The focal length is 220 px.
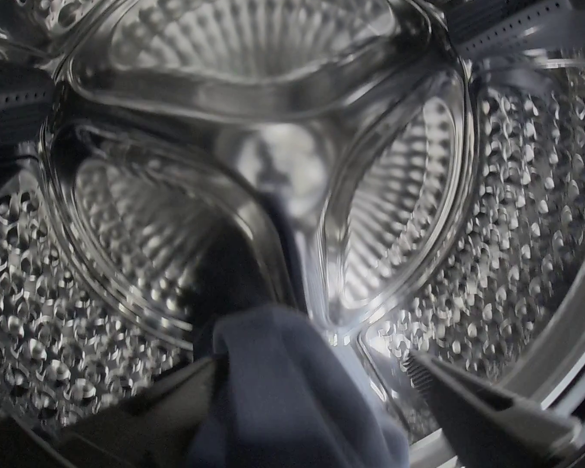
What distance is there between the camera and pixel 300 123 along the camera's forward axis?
0.180 meters

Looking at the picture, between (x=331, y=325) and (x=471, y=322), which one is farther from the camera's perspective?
(x=331, y=325)

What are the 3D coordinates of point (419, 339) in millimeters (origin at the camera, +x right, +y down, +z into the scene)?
(162, 137, 242)

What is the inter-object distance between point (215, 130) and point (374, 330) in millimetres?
317

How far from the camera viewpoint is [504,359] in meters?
0.143

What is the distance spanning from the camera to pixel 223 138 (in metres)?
0.179

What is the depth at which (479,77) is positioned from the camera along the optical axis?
0.573 feet

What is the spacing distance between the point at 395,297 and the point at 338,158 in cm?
22.3

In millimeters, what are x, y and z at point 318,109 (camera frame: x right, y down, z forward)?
(21, -108, 178)

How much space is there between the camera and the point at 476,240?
8.87 inches

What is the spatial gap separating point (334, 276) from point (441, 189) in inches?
7.63

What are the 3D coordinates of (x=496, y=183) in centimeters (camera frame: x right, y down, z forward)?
(24.1, -6.3, 19.9)

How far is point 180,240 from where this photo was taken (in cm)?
22.5

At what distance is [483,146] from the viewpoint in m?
0.208

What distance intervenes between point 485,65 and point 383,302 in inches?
13.51

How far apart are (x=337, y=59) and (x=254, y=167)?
0.126 m

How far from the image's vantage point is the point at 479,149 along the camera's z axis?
0.215m

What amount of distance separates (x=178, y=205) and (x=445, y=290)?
1.073ft

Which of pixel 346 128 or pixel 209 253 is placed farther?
pixel 209 253

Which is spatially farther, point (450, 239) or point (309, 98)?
point (450, 239)

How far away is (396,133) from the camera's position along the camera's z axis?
0.677 feet
